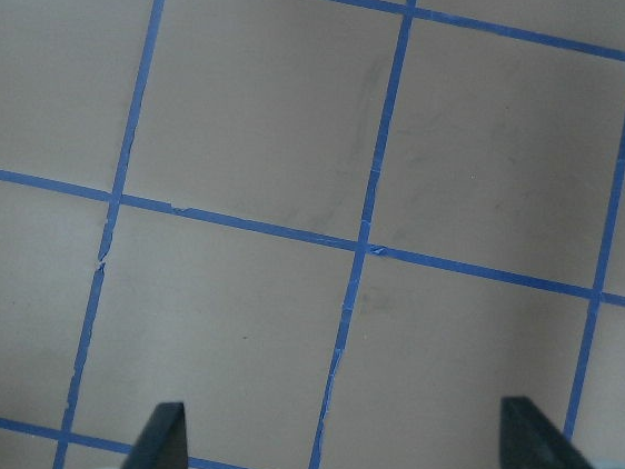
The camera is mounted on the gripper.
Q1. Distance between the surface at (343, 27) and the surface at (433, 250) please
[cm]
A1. About 23.6 cm.

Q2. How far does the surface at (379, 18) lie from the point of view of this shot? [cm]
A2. About 50.5 cm.

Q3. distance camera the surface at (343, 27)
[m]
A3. About 0.504 m.

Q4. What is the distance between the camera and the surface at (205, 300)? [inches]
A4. About 19.7 in.

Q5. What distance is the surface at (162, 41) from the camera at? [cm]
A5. About 49.9 cm.

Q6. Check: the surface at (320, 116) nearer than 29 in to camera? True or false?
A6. True.

